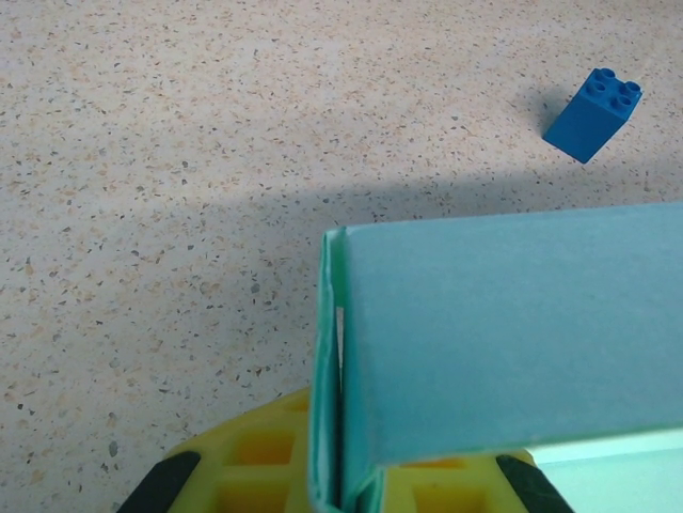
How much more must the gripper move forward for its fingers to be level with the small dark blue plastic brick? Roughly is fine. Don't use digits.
Nineteen centimetres.

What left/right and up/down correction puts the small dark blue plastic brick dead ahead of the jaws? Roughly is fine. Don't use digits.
Right by fifteen centimetres, up by four centimetres.

